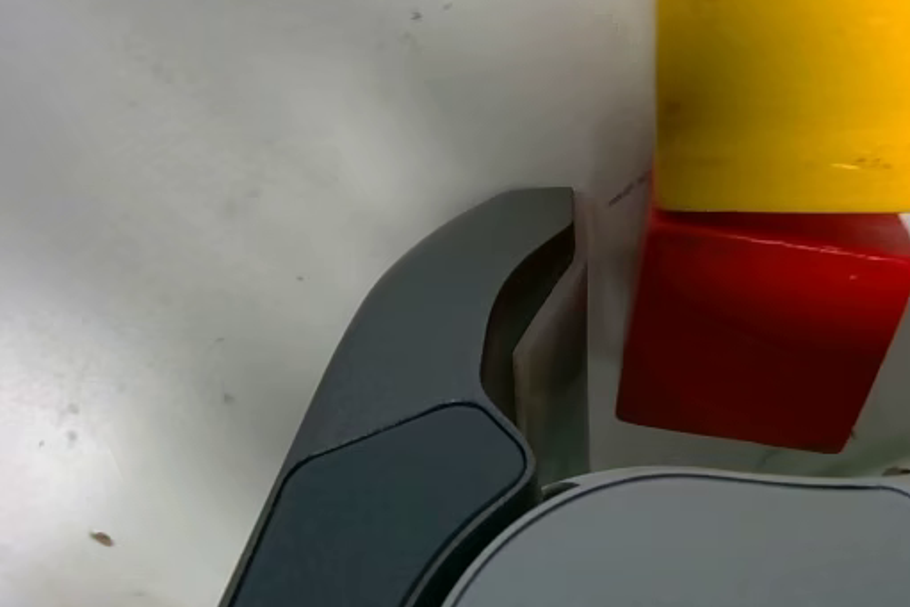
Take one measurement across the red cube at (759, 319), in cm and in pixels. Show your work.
Actual size ≈ 4.0 cm
Opposite edges: (632, 299), (890, 340)
Size in pixels = √((890 − 632)² + (340 − 299)²) = 261 px
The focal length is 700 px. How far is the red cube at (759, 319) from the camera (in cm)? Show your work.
Distance = focal length × actual size / size in pixels = 700 × 4.0 / 261 = 10.7 cm
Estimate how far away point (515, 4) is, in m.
0.122
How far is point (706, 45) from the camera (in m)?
0.088
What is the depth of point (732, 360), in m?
0.111
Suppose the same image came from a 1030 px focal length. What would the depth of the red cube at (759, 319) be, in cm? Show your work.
Distance = focal length × actual size / size in pixels = 1030 × 4.0 / 261 = 15.8 cm
